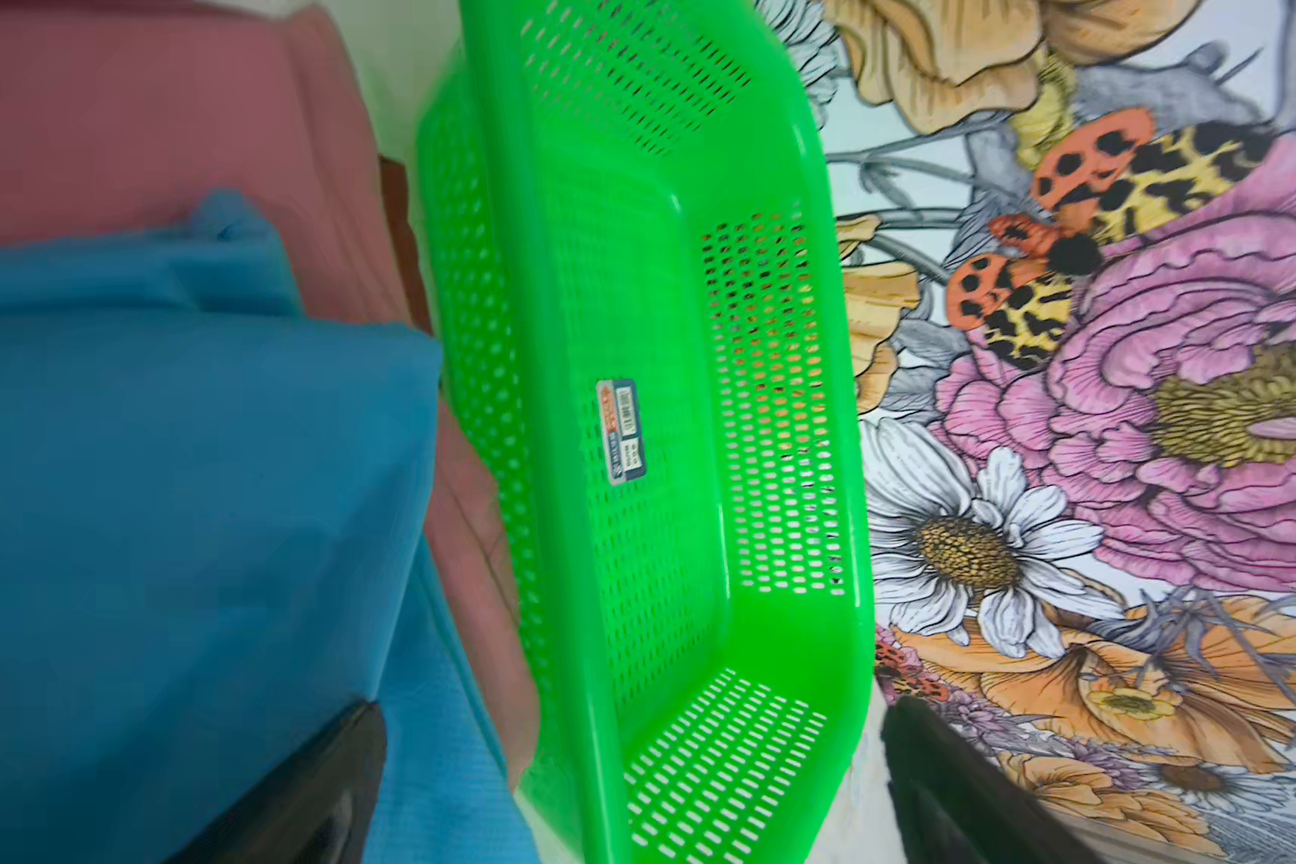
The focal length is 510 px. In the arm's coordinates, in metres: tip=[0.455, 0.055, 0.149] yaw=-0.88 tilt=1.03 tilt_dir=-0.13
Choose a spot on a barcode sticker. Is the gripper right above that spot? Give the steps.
Barcode sticker: pixel (617, 397)
Going straight down, the gripper lands at: (472, 684)
Offset right in the image: about 0.139 m
Offset up in the image: about 0.105 m
Image right, in the arm's axes = (cos(yaw), sin(yaw)) = (cos(-0.88), sin(-0.88)) = (0.637, -0.771)
Image up, in the arm's axes = (-sin(yaw), cos(yaw)) = (0.771, 0.637)
Move = offset right * image right + offset up * image up = 0.139 * (0.637, -0.771) + 0.105 * (0.771, 0.637) = (0.169, -0.040) m
Goal = tip + move = (0.455, 0.055) + (0.169, -0.040) = (0.624, 0.015) m
Distance to move = sqrt(0.169^2 + (-0.040)^2) = 0.174 m
Lined up (within 0.02 m)? 0.174 >= 0.02, so no
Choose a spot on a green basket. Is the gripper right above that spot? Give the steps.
Green basket: pixel (627, 201)
Going straight down, the gripper lands at: (472, 684)
Offset right in the image: about 0.144 m
Offset up in the image: about 0.222 m
Image right, in the arm's axes = (cos(yaw), sin(yaw)) = (cos(-0.88), sin(-0.88)) = (0.637, -0.771)
Image up, in the arm's axes = (-sin(yaw), cos(yaw)) = (0.771, 0.637)
Move = offset right * image right + offset up * image up = 0.144 * (0.637, -0.771) + 0.222 * (0.771, 0.637) = (0.263, 0.030) m
Goal = tip + move = (0.455, 0.055) + (0.263, 0.030) = (0.718, 0.085) m
Distance to move = sqrt(0.263^2 + 0.030^2) = 0.265 m
Lined up (within 0.02 m)? 0.265 >= 0.02, so no
